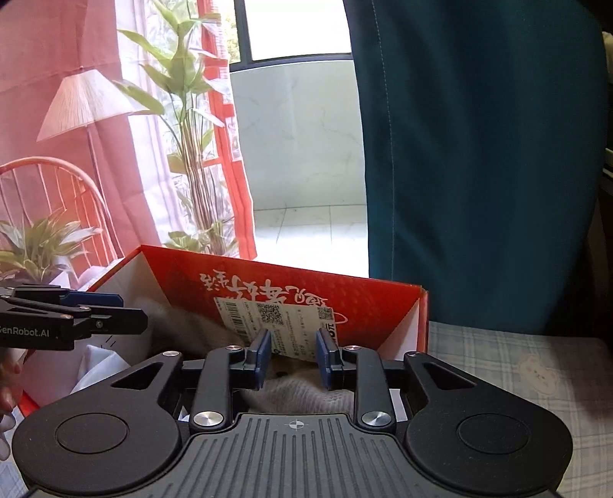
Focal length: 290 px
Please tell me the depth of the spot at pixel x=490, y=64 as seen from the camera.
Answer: 16.2 cm
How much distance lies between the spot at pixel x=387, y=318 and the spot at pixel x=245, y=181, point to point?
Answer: 82.7 cm
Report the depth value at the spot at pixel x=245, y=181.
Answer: 93.9 cm
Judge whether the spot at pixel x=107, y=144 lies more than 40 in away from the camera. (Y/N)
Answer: N
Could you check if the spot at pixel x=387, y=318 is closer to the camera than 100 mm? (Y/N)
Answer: N
